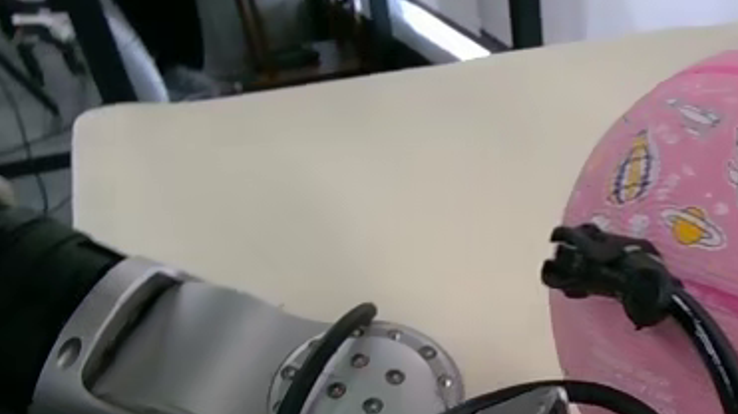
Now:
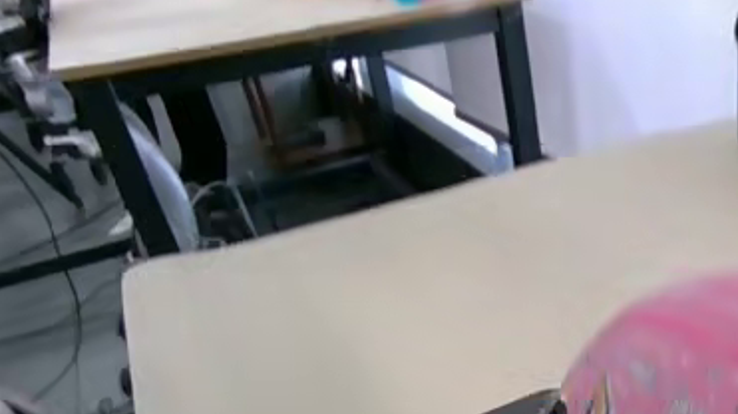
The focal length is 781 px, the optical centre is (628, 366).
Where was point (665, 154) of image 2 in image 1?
[685, 45]
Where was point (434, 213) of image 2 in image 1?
[429, 85]
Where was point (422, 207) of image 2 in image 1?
[417, 78]
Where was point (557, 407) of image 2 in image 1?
on the gripper
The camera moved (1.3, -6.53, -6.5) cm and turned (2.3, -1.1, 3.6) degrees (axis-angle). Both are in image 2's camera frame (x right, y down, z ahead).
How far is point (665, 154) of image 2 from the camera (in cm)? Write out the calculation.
In image 1: (685, 45)
Lens distortion: small
Corrected for the turn = (685, 45) rotated by (-2.3, 1.1, -3.6) degrees = (680, 77)
Disparity in y = 77 - 154 = -77 px
Pixels from centre = 77 - 366 = -289 px
Depth = (focal length * move down - pixels from centre * move ahead) / disparity = (781 * (-6.53) - (-289) * (-6.5)) / (-77) = (-5099.93 - 1878.5) / (-77) = -6978.43 / (-77) = 90.6 cm
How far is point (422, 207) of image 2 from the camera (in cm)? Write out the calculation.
In image 1: (417, 78)
Lens distortion: small
Corrected for the turn = (417, 78) rotated by (-2.3, 1.1, -3.6) degrees = (419, 127)
Disparity in y = 127 - 207 = -80 px
Pixels from centre = 127 - 366 = -239 px
Depth = (focal length * move down - pixels from centre * move ahead) / disparity = (781 * (-6.53) - (-239) * (-6.5)) / (-80) = (-5099.93 - 1553.5) / (-80) = -6653.43 / (-80) = 83.2 cm
